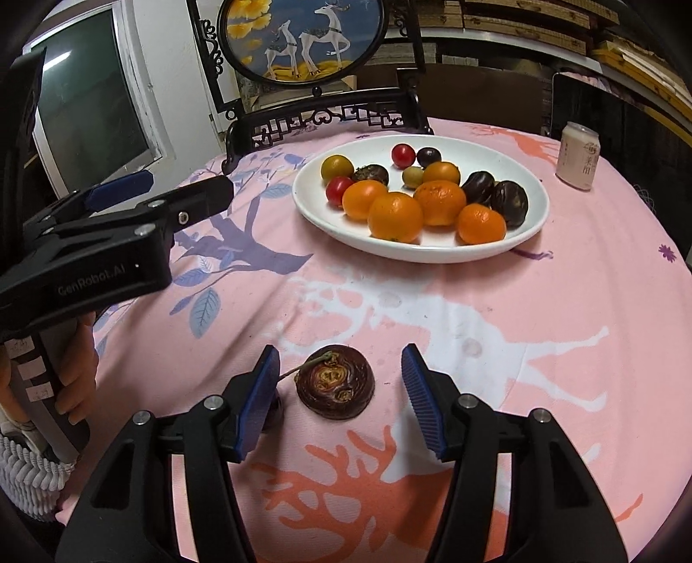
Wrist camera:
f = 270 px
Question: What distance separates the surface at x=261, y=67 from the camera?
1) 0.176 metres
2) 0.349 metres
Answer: 2)

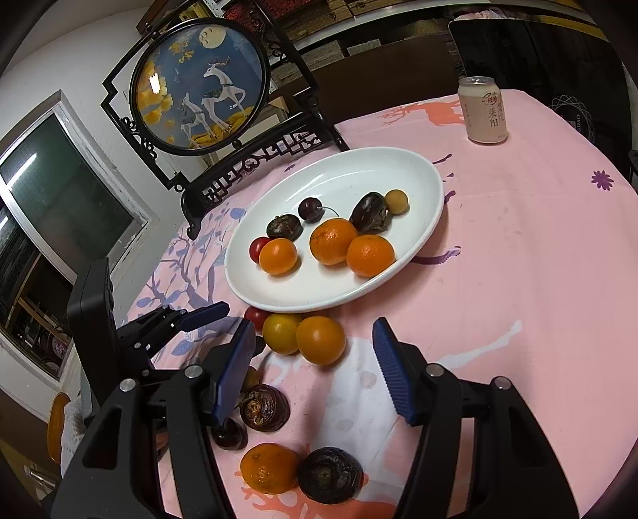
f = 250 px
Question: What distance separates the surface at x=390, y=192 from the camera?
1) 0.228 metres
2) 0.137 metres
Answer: 1)

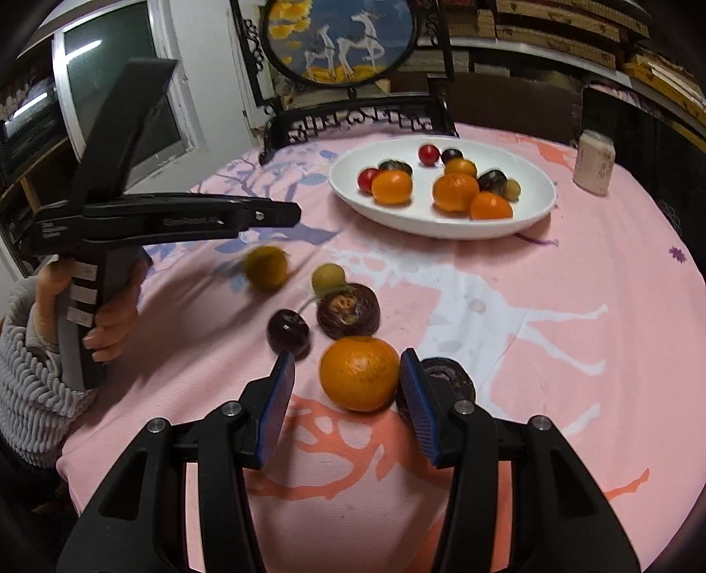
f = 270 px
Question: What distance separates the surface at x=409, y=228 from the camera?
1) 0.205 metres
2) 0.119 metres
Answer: 1)

